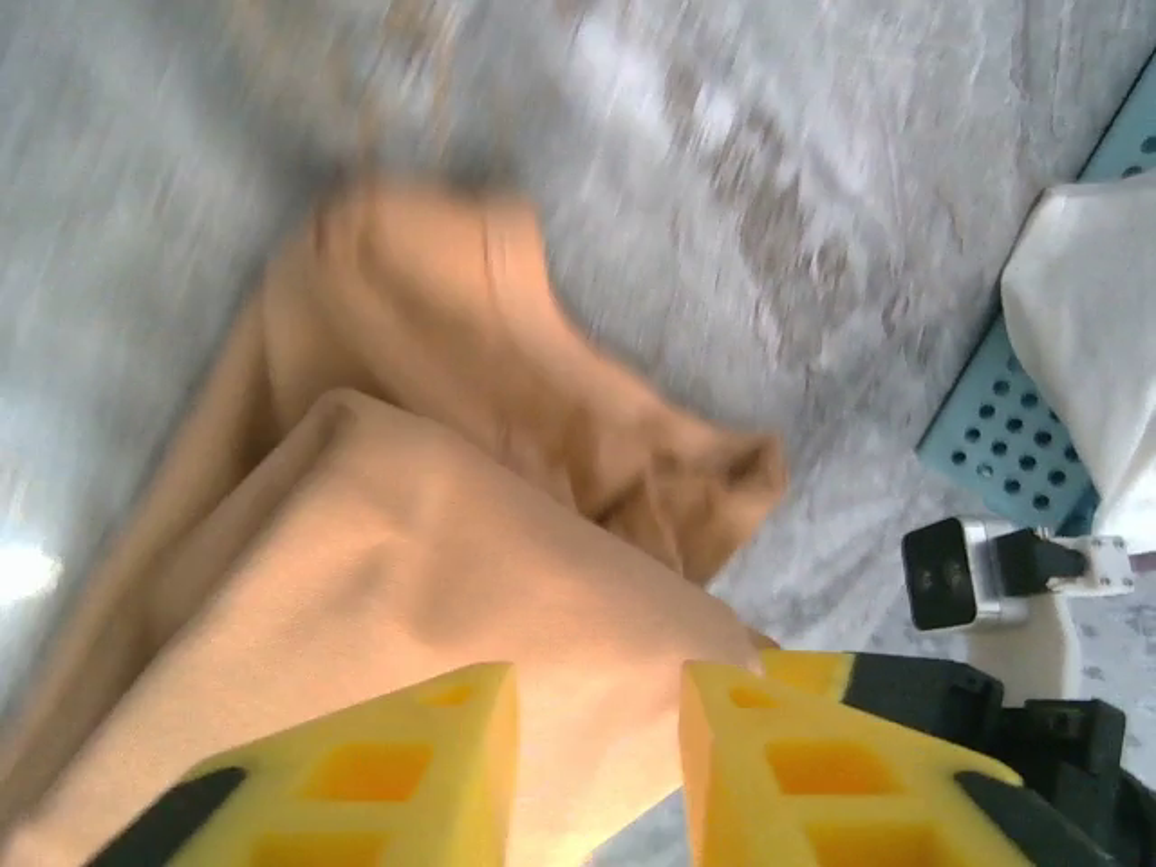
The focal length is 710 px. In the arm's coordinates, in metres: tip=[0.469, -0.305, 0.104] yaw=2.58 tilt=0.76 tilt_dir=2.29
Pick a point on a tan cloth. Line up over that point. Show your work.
Tan cloth: at (416, 542)
Going straight down, the gripper lands at: (367, 476)
Offset right in the image ≈ 0.004 m
Offset up in the image ≈ -0.016 m
Image right, in the arm's axes = (cos(yaw), sin(yaw)) = (cos(2.58), sin(2.58)) = (-0.846, 0.533)
Image up, in the arm's axes = (-sin(yaw), cos(yaw)) = (-0.533, -0.846)
Move = offset right · image right + offset up · image up = 0.004 · (-0.846, 0.533) + (-0.016) · (-0.533, -0.846) = (0.005, 0.016) m
Goal = tip + move = (0.469, -0.305) + (0.005, 0.016) = (0.474, -0.289) m
Distance to move = √(0.005² + 0.016²) = 0.017 m
Lined up already (within 0.02 m)? 0.017 < 0.02, so yes
